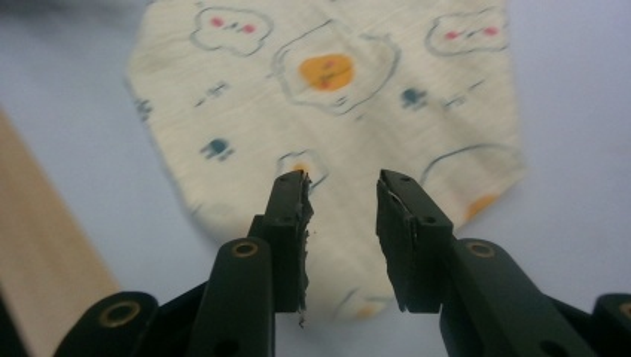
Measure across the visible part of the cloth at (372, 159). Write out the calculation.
Actual span ≈ 20.6 cm
Edge pixels: (164, 159), (520, 159)
Span in the image = 520 − 164 = 356 px
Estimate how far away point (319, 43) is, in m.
0.226
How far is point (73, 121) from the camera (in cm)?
20.4
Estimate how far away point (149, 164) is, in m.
0.189
